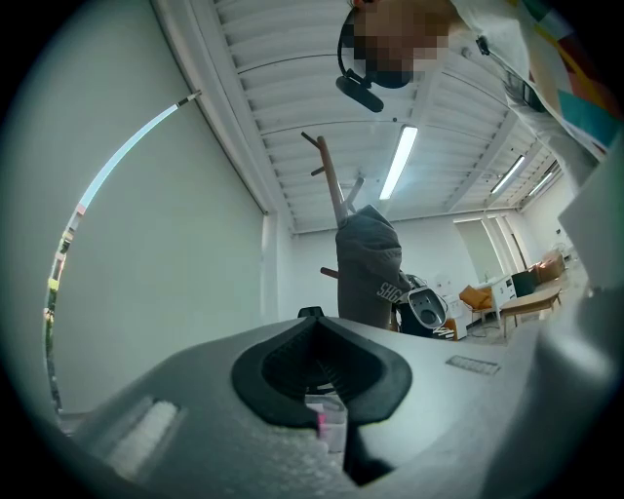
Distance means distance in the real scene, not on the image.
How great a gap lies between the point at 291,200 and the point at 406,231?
2487 mm

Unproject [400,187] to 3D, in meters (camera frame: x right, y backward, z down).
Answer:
(1.590, -2.354, -1.099)

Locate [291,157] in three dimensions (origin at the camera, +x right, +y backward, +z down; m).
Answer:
(-0.293, -1.763, -1.199)

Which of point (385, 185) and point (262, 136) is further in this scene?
point (385, 185)

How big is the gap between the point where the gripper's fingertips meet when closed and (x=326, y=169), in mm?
465

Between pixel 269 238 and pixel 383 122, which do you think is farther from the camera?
pixel 269 238

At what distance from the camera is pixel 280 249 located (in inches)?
85.66

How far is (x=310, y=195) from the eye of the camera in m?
2.447

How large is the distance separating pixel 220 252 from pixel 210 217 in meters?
0.313

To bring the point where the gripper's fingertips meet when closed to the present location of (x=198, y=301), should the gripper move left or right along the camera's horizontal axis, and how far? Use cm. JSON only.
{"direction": "left", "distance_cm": 80.0}

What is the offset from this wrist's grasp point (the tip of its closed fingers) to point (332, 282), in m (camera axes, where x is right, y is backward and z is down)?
(0.364, -2.597, 0.599)

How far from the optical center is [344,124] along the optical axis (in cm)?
139.1

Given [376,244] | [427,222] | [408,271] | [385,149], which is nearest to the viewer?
[376,244]

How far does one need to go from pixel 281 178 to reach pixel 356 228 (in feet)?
7.008

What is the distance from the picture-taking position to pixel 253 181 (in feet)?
5.502

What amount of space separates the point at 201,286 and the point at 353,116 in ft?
7.204

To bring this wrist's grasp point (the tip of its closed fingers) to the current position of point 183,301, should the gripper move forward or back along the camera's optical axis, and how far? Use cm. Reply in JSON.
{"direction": "forward", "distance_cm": 60.6}

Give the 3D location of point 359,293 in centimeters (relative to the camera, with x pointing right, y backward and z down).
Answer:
(7.6, -23.1, 7.7)

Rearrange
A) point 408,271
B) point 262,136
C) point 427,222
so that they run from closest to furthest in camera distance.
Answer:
point 262,136 < point 408,271 < point 427,222

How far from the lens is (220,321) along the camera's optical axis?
3.290 ft

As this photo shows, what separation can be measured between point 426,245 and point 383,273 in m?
3.402

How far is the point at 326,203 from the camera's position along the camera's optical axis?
2667 mm

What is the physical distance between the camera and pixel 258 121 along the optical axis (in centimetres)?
127.4

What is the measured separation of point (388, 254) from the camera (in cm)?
21.1

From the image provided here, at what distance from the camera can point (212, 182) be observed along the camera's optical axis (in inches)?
42.00

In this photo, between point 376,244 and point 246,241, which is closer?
point 376,244

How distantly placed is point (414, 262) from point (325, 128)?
9.142 feet
